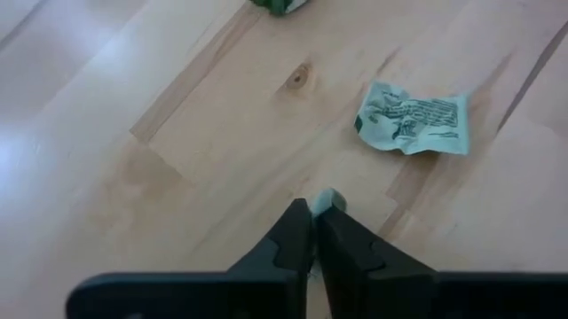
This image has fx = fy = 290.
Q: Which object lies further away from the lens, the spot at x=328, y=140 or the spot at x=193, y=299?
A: spot at x=328, y=140
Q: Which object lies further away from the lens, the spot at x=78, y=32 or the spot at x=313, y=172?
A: spot at x=78, y=32
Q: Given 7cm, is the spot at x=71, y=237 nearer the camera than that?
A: no
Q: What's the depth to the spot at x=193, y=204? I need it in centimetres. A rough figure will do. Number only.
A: 13
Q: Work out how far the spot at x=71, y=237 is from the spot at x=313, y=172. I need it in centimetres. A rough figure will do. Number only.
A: 11
